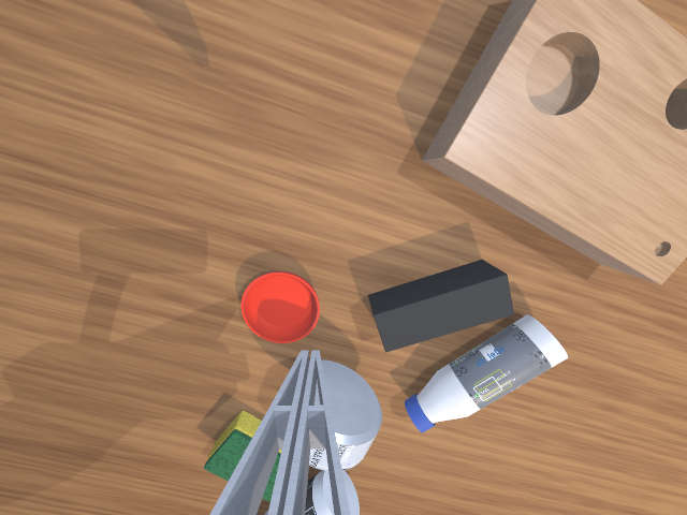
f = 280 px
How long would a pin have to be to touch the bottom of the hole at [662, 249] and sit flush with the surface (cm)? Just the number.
0.5
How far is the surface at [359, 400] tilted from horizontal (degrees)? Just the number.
90
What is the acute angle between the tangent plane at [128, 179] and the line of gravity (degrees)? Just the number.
90
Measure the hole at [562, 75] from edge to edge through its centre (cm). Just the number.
4.2
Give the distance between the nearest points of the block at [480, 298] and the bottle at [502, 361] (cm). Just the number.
2.8
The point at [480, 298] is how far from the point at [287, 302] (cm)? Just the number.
16.0
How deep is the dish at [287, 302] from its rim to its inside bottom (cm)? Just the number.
1.4
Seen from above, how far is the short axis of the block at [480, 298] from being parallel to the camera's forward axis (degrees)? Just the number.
18
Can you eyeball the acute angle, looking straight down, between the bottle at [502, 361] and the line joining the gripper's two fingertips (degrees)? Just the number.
38
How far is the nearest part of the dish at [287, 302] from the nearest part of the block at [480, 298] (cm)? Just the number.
4.3
